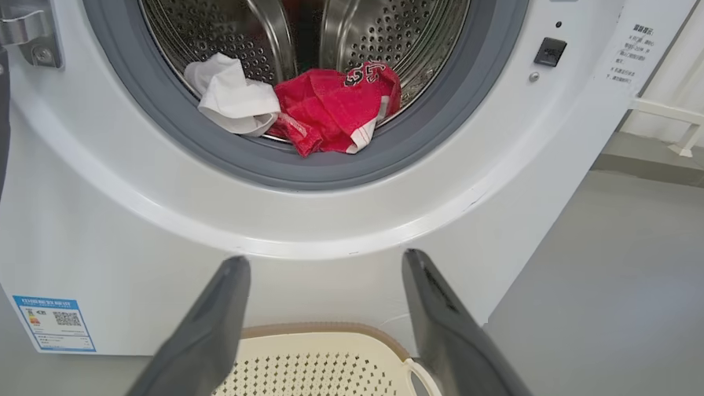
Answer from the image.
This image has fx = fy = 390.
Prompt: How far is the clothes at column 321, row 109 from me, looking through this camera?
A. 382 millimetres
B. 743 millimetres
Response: A

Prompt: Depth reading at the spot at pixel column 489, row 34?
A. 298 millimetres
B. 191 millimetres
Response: A

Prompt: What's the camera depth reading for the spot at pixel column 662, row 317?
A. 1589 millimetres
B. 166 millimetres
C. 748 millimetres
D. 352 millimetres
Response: C

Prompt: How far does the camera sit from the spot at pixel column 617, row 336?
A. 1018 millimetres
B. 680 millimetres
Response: B

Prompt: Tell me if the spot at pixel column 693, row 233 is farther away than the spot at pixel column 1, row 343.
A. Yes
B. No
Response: A

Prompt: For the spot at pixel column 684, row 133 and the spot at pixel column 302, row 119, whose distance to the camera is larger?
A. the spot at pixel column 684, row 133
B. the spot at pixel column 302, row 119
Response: A

